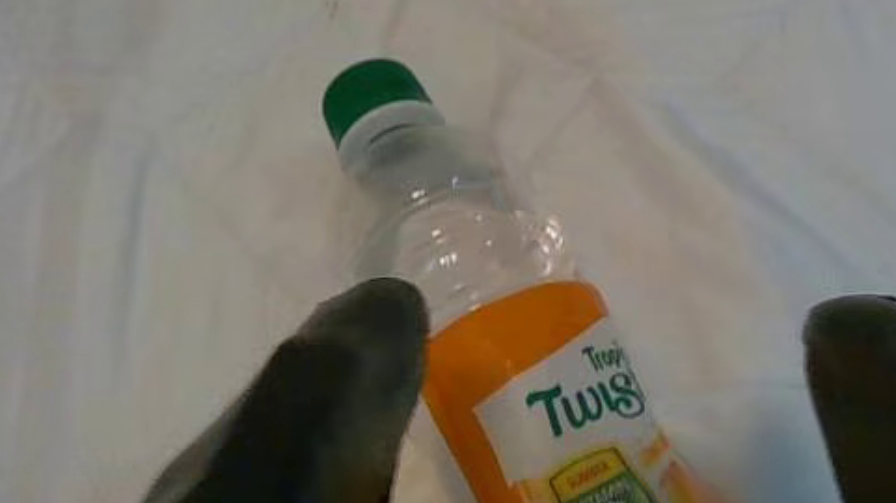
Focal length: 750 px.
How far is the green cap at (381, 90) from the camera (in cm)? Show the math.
True span ≈ 2.8 cm
Opposite edges: (322, 114), (414, 77)
Span in pixels = √((414 - 322)² + (114 - 77)²) = 99 px
Depth = focal length · true span / span in pixels = 750 · 2.8 / 99 = 21.2 cm
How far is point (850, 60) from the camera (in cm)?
24.3
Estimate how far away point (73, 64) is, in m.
0.32
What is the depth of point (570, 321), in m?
0.16
